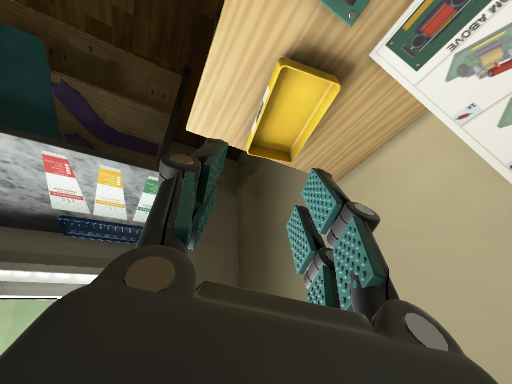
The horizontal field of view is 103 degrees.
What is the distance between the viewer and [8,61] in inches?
24.24

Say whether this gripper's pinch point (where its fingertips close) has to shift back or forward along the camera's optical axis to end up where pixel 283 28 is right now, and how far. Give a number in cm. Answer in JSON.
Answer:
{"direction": "forward", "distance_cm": 18.8}

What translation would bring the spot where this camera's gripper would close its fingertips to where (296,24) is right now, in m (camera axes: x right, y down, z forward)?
(0.060, -0.261, 0.185)

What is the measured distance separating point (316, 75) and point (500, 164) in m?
0.282

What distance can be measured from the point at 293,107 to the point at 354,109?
0.443 feet

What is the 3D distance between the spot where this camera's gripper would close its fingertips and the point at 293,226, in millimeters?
32

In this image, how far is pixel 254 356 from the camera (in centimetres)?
2.8

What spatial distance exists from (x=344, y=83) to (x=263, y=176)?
0.762 meters

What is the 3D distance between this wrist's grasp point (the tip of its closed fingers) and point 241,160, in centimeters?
142.6

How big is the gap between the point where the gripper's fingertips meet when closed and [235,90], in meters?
0.328

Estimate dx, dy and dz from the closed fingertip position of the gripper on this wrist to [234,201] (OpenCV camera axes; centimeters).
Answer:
(-14.9, 6.0, 127.3)

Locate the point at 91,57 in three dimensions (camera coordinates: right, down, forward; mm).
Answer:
(-719, -588, 896)

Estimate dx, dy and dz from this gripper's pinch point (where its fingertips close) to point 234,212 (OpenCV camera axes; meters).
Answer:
(-0.144, 0.130, 1.221)

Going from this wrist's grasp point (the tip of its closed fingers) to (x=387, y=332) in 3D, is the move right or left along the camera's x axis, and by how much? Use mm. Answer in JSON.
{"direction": "right", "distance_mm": 24}

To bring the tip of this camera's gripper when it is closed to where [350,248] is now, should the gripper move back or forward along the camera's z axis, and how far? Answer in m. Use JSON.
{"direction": "back", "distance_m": 0.052}

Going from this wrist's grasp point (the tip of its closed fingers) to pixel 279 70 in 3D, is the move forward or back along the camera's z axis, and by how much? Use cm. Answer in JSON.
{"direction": "forward", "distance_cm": 20.3}

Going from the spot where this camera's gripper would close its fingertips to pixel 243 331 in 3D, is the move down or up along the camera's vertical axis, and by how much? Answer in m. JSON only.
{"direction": "down", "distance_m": 0.016}

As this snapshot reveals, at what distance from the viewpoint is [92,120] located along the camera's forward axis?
0.787m

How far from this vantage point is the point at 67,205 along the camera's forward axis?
70.0 centimetres

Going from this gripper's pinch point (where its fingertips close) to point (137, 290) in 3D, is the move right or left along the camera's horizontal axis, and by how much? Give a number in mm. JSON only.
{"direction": "left", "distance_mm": 21}
